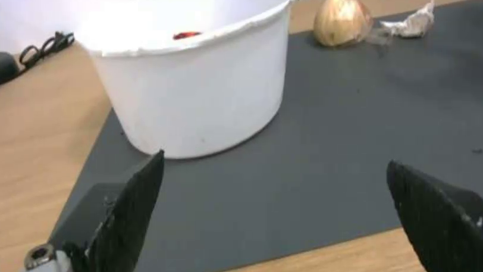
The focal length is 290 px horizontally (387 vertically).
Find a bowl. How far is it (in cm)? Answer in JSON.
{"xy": [195, 67], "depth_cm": 22.5}
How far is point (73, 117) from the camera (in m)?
0.378
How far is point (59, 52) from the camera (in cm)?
62.5
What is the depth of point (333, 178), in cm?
23.4
